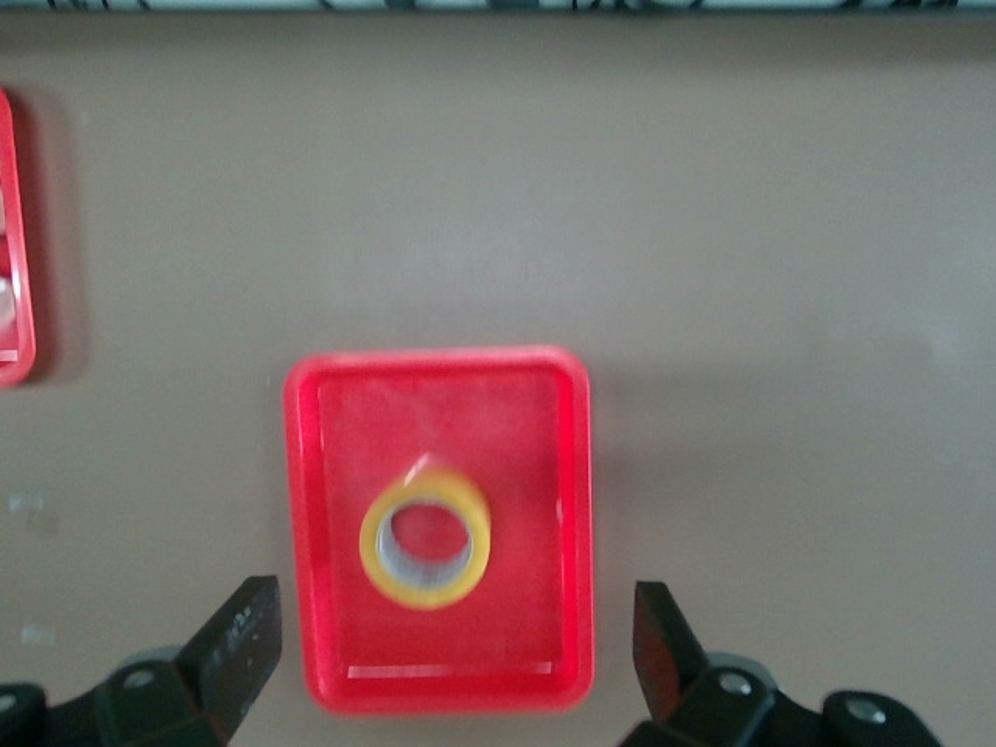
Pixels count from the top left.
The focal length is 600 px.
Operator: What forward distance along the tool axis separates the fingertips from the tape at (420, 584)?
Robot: 34.5 cm
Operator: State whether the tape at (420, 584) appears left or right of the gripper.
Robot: left
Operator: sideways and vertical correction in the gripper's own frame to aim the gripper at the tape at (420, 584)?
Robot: left: 5.7 cm / down: 16.3 cm
